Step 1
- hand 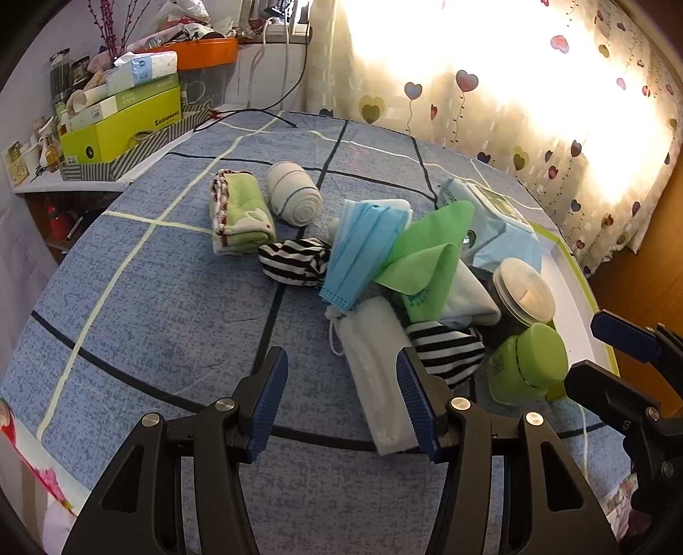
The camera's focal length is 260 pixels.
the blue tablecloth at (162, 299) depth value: 17.9 centimeters.
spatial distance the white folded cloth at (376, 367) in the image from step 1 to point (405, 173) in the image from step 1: 34.2 centimeters.
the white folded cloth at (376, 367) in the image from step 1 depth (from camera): 16.0 centimeters.
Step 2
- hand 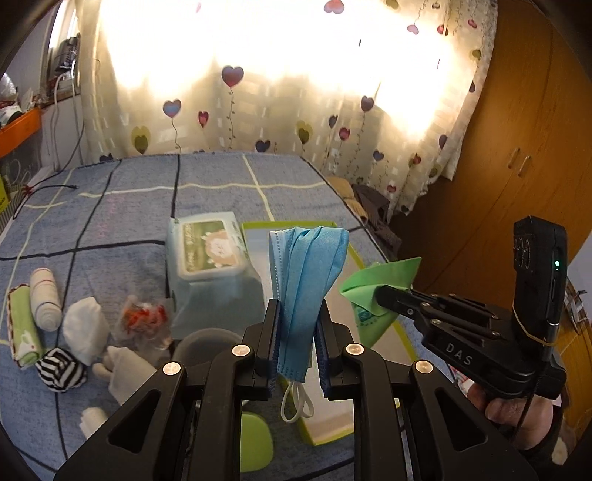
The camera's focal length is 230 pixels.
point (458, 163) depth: 73.2 centimeters.
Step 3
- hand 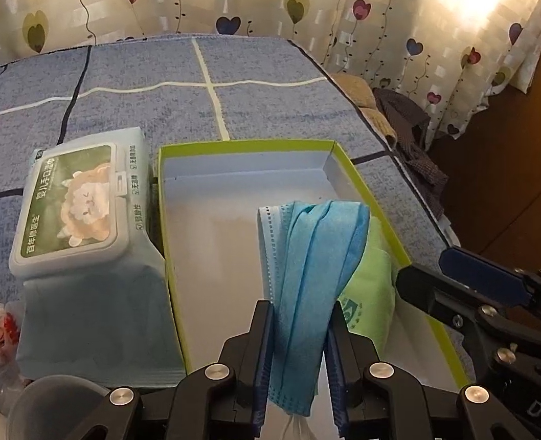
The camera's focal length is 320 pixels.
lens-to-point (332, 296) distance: 10.4 centimeters.
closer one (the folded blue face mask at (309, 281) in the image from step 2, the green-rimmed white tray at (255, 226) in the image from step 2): The folded blue face mask.
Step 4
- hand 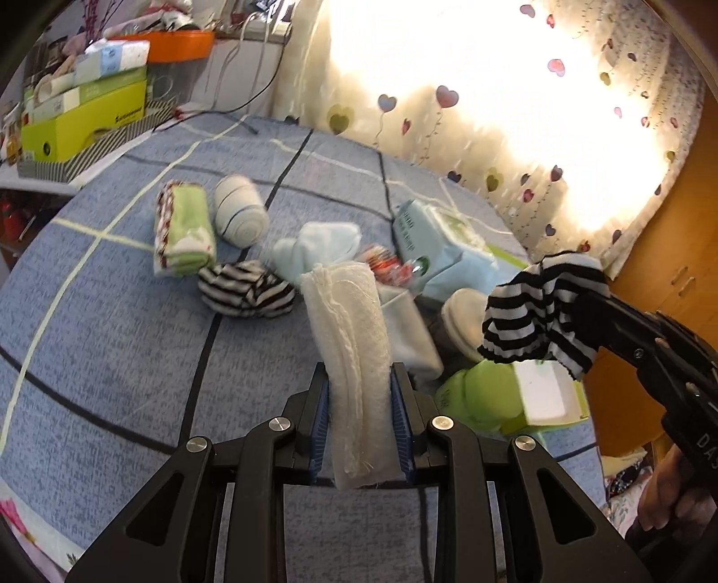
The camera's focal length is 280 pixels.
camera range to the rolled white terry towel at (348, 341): 11.2 centimeters.
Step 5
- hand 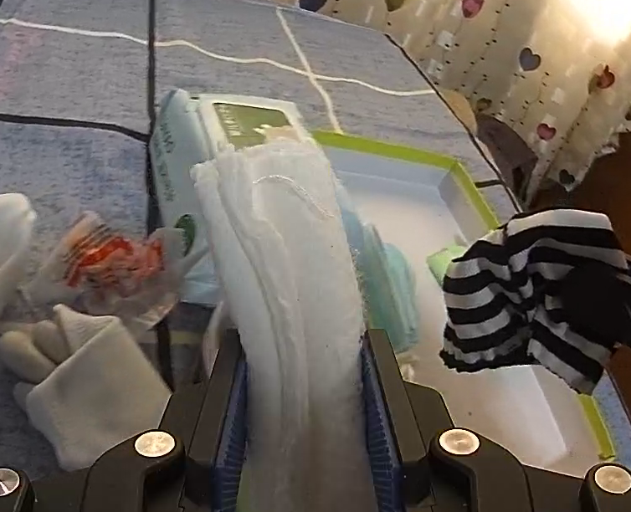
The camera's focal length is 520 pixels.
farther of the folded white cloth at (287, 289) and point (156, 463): The folded white cloth at (287, 289).
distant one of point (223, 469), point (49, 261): Point (49, 261).
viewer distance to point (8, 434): 18.7 centimeters.
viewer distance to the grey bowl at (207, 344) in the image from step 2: 16.2 centimeters.
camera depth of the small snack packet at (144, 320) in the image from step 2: 18.0 centimeters.
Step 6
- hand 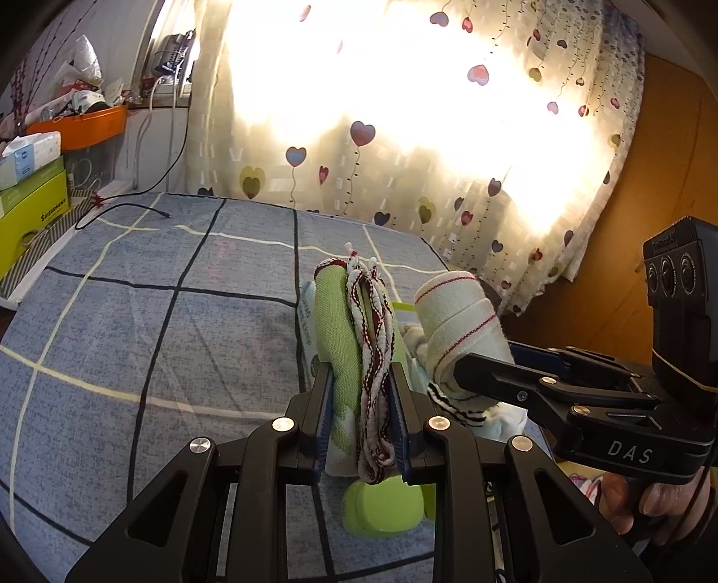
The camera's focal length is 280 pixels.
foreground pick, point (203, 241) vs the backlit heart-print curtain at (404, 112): Point (203, 241).
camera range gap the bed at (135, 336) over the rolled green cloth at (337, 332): 11.0 centimeters.
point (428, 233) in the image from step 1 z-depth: 16.4 centimeters.
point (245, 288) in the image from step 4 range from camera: 18.7 centimeters.
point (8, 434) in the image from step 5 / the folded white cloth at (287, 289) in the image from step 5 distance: 16.3 centimeters.
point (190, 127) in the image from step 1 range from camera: 42.0 centimeters.
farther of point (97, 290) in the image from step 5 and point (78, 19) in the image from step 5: Point (78, 19) in the image from step 5.
